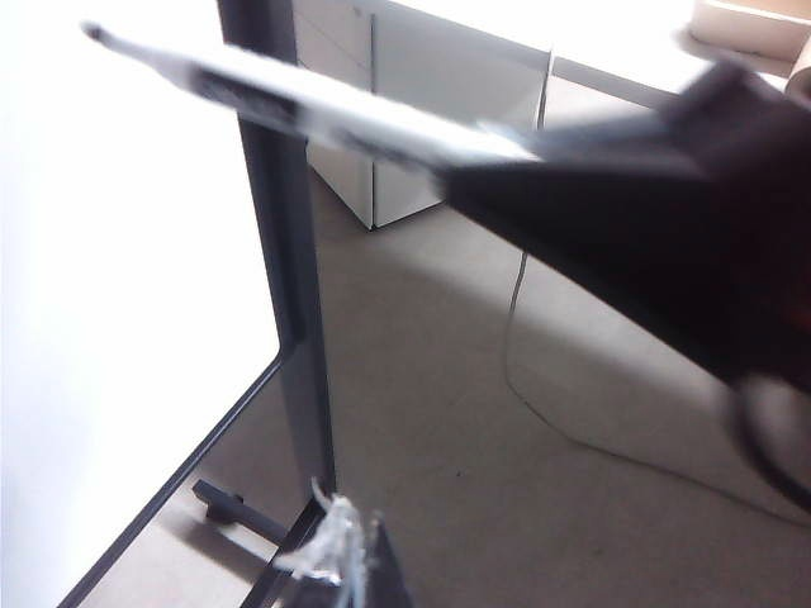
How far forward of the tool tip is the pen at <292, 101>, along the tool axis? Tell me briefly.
8.0 centimetres forward.
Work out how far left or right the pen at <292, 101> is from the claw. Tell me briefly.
I'd say 2.1 centimetres to the left.
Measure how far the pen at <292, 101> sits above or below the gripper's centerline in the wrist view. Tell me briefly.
Go 5.5 centimetres up.
